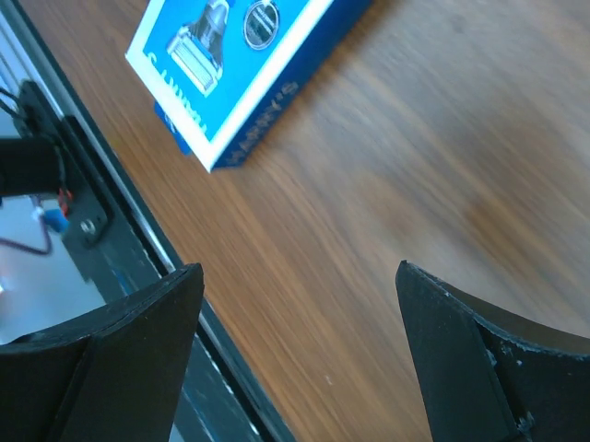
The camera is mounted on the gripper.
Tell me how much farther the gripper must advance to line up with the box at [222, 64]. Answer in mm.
Close to 138 mm.
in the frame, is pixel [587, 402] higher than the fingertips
No.
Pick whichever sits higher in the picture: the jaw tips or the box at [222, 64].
In the picture, the box at [222, 64] appears higher than the jaw tips.
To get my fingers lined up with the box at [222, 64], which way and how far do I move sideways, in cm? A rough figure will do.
Roughly 5 cm left.
